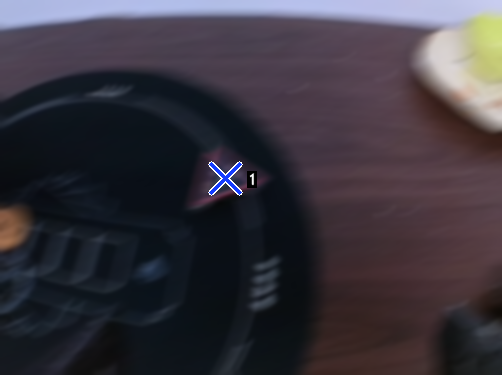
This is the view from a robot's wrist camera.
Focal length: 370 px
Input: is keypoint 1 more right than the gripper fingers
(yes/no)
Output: No.
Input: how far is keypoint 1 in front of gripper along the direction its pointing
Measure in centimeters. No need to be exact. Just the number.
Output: 22
